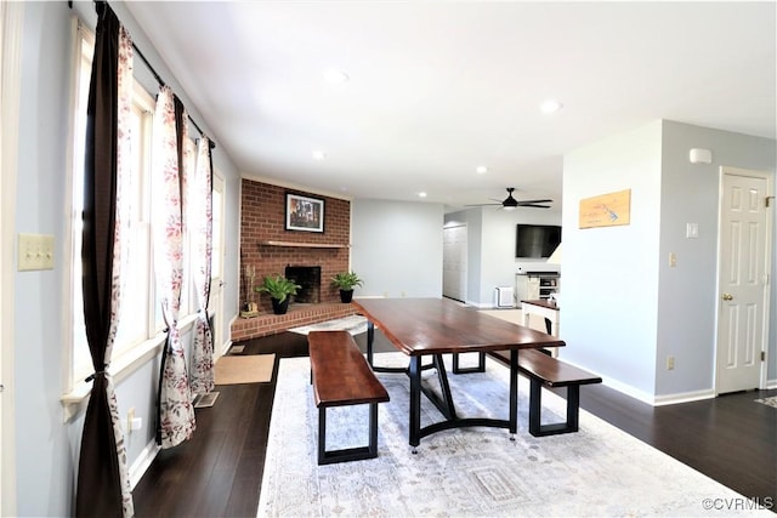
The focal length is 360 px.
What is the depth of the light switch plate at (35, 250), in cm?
111.1
